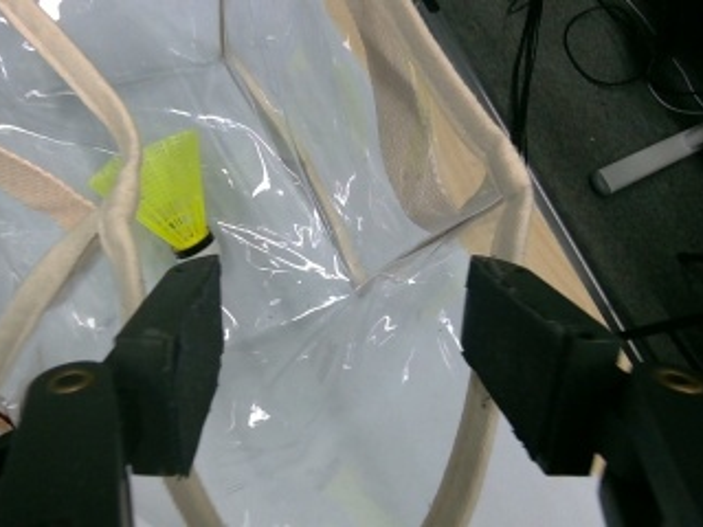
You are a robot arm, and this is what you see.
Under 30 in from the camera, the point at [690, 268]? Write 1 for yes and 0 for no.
0
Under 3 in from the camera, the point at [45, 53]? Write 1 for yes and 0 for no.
0
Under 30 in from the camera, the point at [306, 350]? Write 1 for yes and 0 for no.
1
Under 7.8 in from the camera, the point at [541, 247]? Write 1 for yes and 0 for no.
0
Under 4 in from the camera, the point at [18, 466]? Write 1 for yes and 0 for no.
1
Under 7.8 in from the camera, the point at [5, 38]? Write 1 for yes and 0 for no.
0
